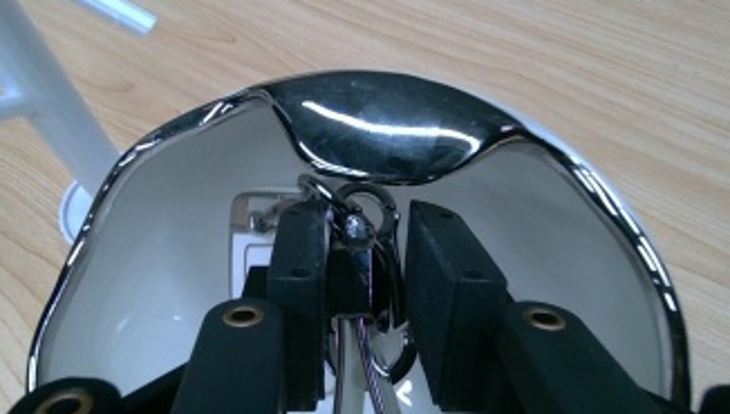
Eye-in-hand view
Relative to the camera, the dish seen at (390, 101) sits at a depth of 0.094m.
The range from the camera to the small dark trinket seen at (352, 278) is 0.096m.
As the crow flies, the small dark trinket seen at (352, 278) to the point at (359, 1) is 0.250m.
The stand seen at (21, 59) is at a depth of 0.137m.
The depth of the point at (52, 392) is 0.057m.
The stand seen at (21, 59) lies at a distance from the dish seen at (390, 101) of about 0.118m.
The point at (603, 39) is at a depth of 0.277m.
